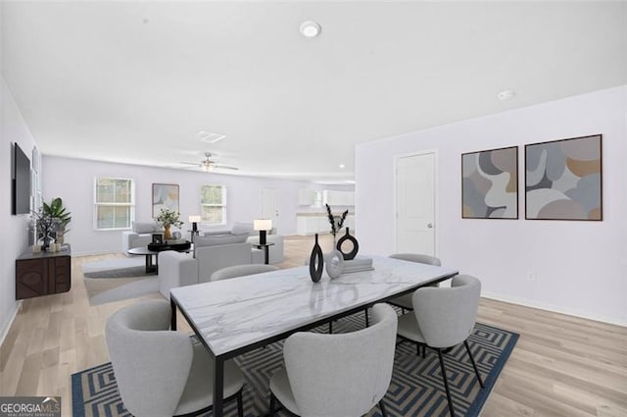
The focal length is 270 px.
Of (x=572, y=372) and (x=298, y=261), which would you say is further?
(x=298, y=261)

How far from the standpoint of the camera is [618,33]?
1938mm

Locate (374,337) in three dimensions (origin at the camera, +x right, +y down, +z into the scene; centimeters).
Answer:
(24, 50, 105)

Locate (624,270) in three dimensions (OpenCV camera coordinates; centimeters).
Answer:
(318, 63, 279)

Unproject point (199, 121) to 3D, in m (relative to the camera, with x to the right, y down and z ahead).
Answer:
(-1.61, -1.23, 3.83)

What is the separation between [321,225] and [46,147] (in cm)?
882

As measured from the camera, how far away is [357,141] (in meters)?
5.09

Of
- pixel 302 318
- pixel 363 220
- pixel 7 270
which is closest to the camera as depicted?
pixel 302 318

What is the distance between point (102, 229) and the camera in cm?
711

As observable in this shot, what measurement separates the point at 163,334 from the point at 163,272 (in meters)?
3.22

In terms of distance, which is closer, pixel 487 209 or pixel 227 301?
pixel 227 301

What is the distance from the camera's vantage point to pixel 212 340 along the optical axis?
1.03 meters

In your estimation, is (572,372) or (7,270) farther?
(7,270)

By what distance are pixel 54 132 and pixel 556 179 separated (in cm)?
716

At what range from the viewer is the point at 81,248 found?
6766mm

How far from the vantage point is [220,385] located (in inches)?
38.5

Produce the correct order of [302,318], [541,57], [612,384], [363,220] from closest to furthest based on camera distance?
[302,318], [612,384], [541,57], [363,220]

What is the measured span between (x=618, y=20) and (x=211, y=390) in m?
3.26

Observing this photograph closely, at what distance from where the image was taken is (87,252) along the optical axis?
6840 mm

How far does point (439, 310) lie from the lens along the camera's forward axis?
1.56 metres

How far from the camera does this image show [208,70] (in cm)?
242

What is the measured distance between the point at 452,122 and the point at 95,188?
825 centimetres

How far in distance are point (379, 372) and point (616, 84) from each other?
3.76 m
